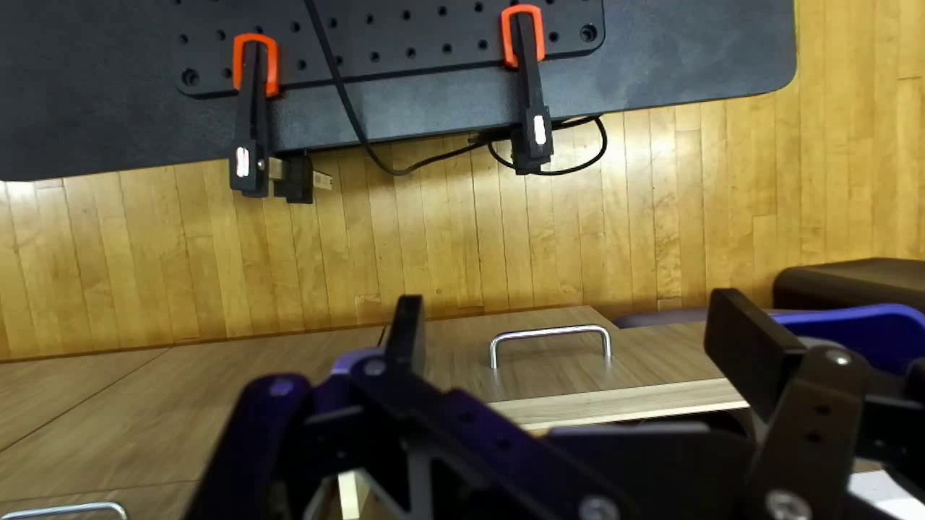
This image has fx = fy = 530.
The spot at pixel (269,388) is 0.297 metres above the table.
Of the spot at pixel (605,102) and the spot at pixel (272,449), the spot at pixel (605,102) is lower.
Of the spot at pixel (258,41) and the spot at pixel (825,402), the spot at pixel (825,402) is higher.
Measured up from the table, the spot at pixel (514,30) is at 0.016 metres.
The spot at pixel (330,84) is 0.000 metres above the table.
